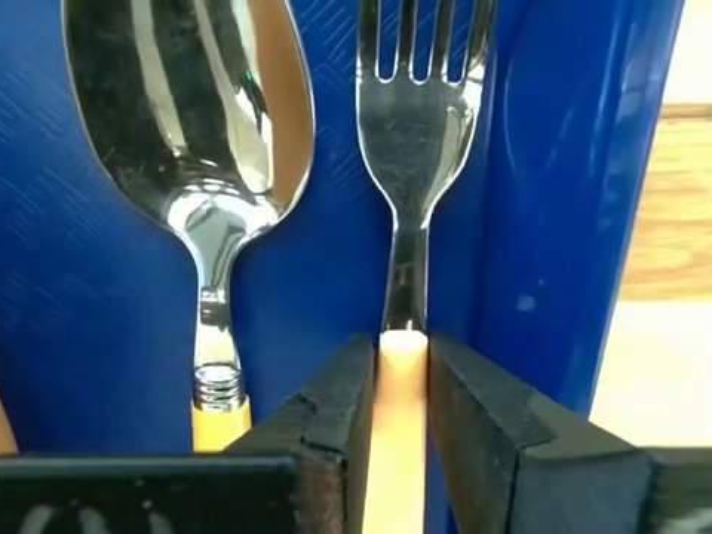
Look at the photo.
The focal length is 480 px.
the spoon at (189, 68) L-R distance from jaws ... 41 mm left
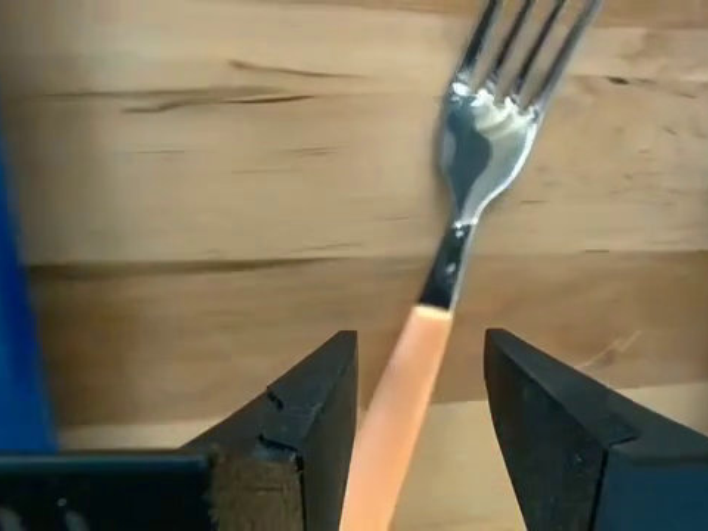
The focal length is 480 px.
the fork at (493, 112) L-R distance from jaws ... 18 mm right
